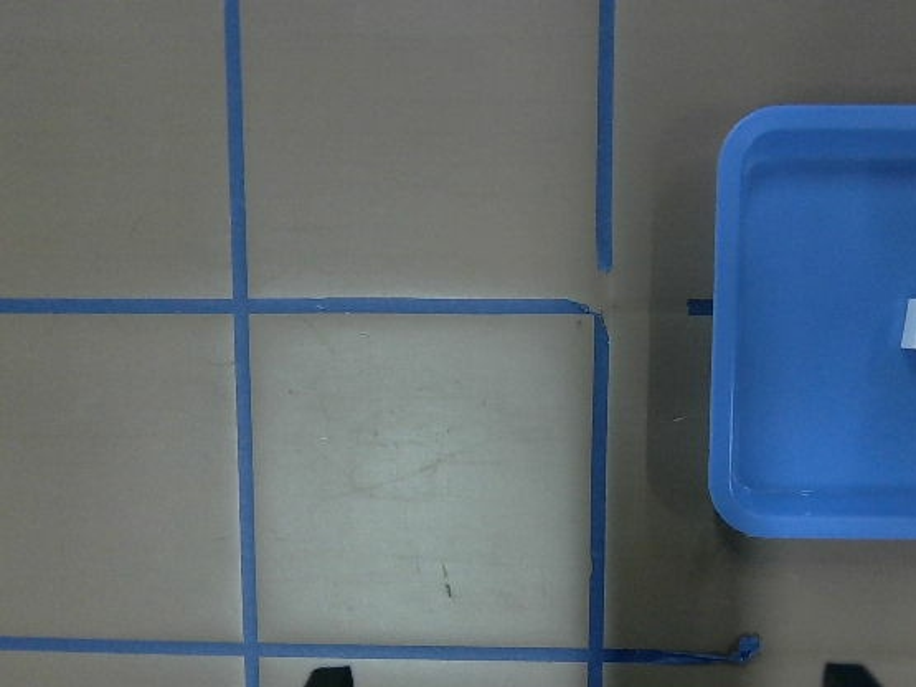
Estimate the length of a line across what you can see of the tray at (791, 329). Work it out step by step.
Actual size ≈ 26.5 cm
Edges: (882, 106), (882, 539)
Size in pixels = 539 − 106 = 433 px
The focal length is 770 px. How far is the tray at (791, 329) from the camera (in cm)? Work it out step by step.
Depth = focal length × actual size / size in pixels = 770 × 26.5 / 433 = 47.1 cm
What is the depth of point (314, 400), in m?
0.518
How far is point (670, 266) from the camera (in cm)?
50.2
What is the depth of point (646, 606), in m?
0.527
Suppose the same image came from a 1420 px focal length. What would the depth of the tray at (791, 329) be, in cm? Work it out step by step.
Depth = focal length × actual size / size in pixels = 1420 × 26.5 / 433 = 86.9 cm
